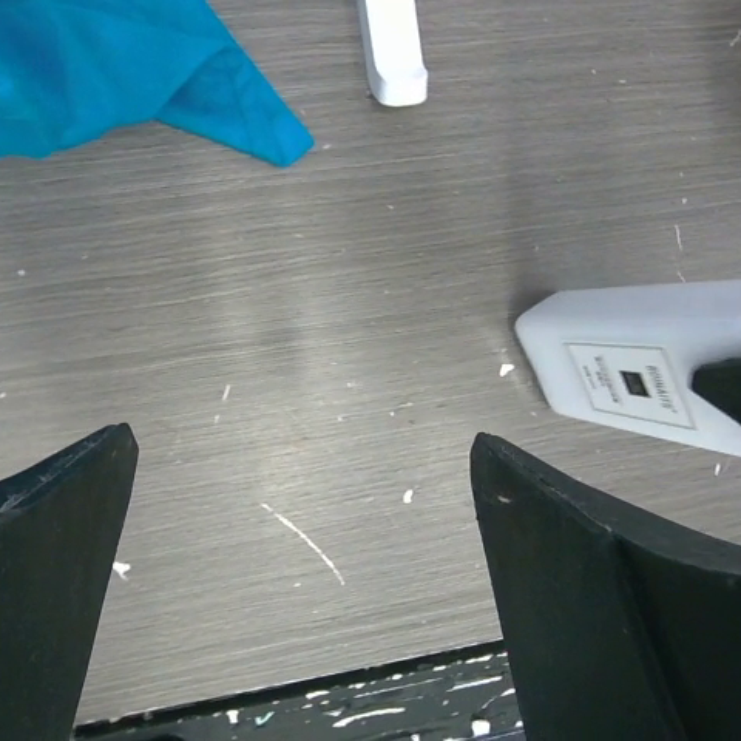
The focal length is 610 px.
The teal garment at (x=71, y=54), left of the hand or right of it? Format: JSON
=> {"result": "left"}
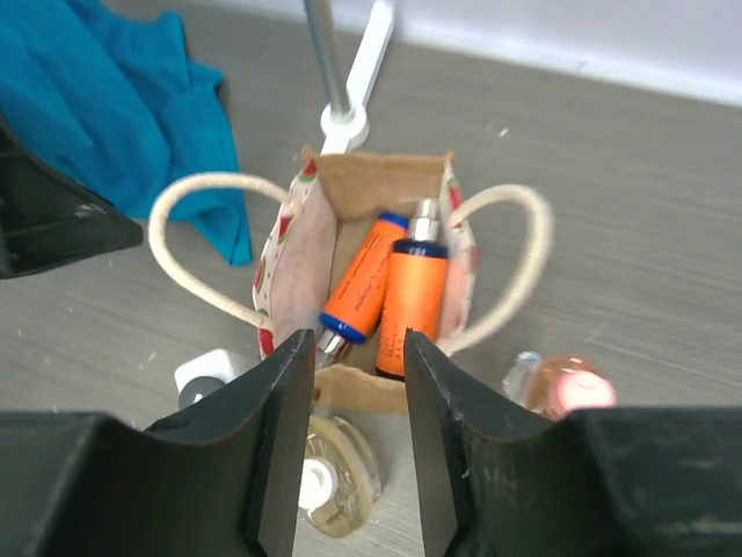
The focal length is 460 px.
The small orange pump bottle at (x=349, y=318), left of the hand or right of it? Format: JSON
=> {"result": "left"}
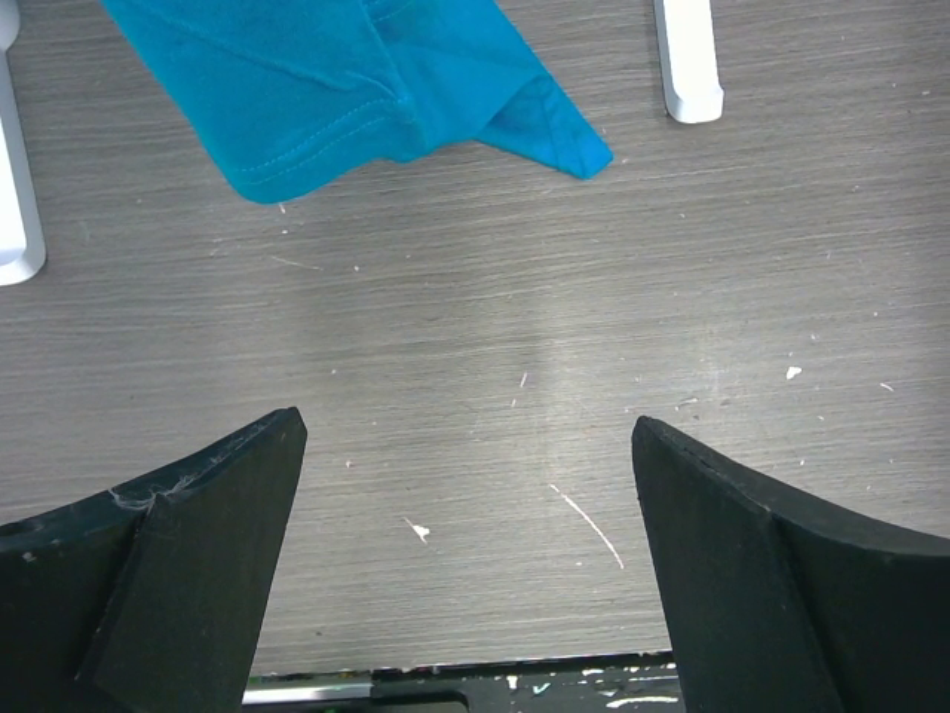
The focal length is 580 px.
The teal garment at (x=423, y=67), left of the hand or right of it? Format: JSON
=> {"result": "left"}
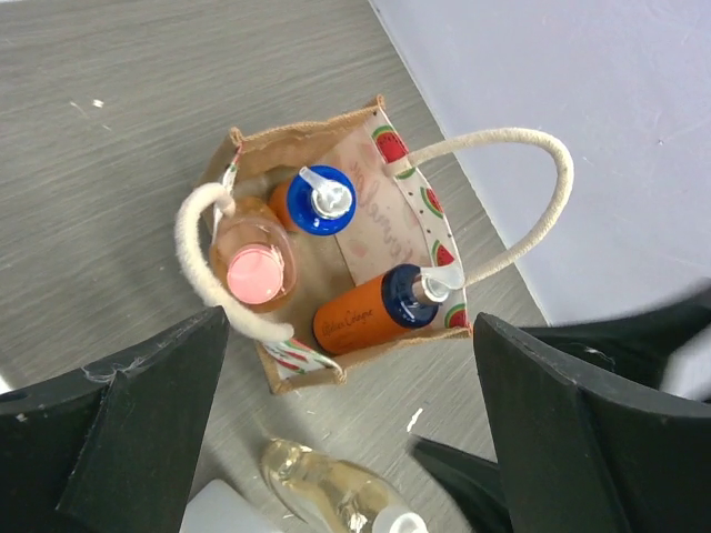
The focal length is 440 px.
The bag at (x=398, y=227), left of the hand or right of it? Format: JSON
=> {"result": "right"}
